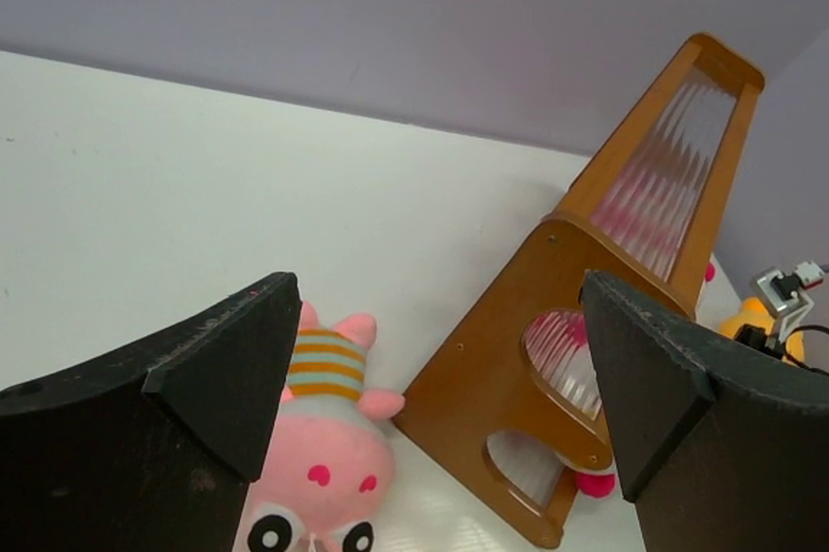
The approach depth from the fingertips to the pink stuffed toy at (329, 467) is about 3.2 cm.
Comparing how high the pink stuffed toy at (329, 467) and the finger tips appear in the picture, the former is lower.
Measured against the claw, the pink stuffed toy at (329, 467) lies left.
